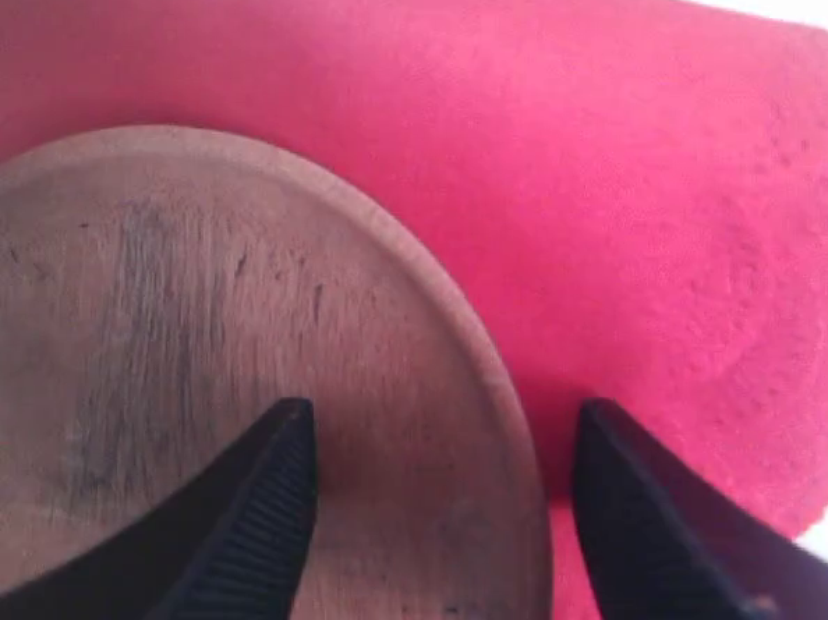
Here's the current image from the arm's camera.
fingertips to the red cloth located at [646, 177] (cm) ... 5.8
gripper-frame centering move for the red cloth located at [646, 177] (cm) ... right by 3.3, up by 4.6
